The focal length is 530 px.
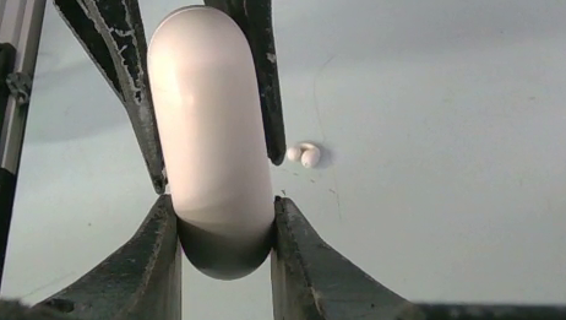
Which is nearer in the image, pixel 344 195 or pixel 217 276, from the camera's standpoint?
pixel 217 276

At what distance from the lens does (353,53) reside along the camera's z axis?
0.503 metres

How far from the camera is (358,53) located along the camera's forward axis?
0.502 m

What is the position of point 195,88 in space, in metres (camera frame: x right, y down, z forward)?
(-0.019, -0.015, 0.111)

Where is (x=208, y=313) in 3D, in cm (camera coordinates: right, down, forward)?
(-6.0, 12.2, 42.1)

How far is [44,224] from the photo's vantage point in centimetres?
47.8

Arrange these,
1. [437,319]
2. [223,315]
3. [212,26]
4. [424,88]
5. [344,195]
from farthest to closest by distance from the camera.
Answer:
[424,88] > [344,195] > [223,315] > [212,26] > [437,319]

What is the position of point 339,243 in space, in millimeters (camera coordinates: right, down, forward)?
(44, 66, 429)

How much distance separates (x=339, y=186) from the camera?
1.473 feet

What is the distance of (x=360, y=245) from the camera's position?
42.6 cm

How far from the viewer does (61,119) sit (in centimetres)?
52.7

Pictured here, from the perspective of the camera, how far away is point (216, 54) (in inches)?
4.38

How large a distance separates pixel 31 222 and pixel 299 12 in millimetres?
334

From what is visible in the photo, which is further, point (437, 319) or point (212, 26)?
point (212, 26)

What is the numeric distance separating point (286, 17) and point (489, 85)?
203mm

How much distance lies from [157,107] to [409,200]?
1.139 feet

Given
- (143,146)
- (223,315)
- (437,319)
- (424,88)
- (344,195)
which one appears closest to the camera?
(437,319)

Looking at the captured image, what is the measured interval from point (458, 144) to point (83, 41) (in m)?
0.357

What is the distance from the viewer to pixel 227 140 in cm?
11.4

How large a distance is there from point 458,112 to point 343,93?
99 millimetres

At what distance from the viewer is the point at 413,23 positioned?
0.506 meters

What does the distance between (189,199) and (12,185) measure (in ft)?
1.529

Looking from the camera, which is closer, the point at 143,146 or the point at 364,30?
the point at 143,146
